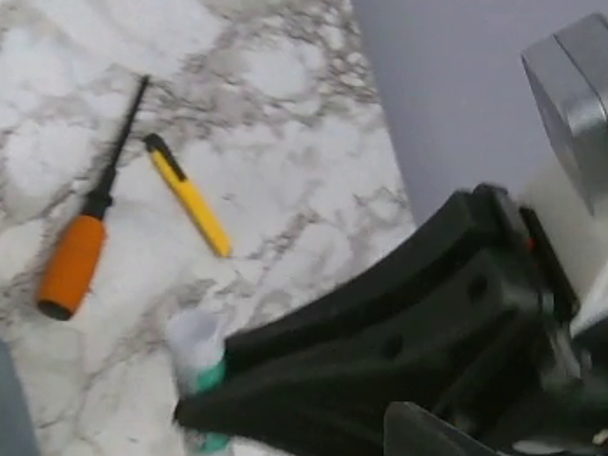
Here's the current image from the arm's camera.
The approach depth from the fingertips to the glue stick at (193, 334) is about 7 centimeters.
